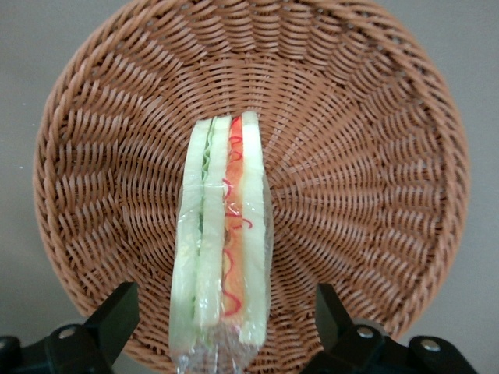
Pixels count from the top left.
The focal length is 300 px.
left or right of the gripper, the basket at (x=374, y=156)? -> Right.
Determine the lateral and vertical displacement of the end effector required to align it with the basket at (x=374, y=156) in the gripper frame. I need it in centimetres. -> 11.0 cm to the right; 6.6 cm up.
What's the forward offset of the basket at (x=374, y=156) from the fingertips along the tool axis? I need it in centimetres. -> Approx. 8.7 cm.
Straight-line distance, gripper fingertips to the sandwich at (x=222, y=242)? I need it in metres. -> Approx. 0.027 m.
